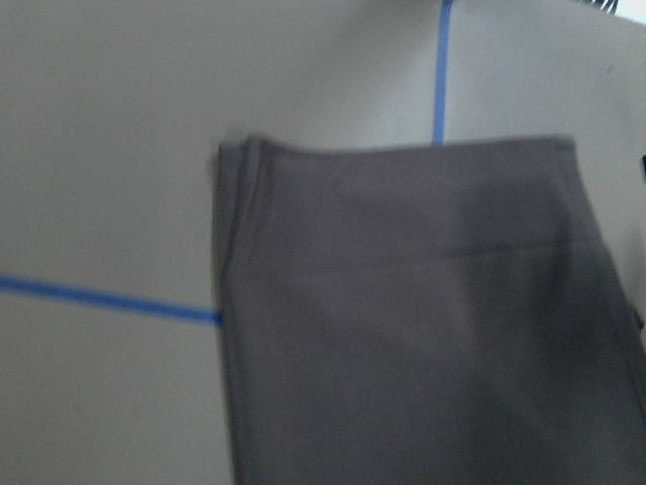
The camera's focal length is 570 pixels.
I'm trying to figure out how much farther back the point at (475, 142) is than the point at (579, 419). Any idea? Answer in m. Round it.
0.07 m.
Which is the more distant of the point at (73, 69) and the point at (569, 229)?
The point at (569, 229).
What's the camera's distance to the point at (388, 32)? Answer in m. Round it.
0.52 m.
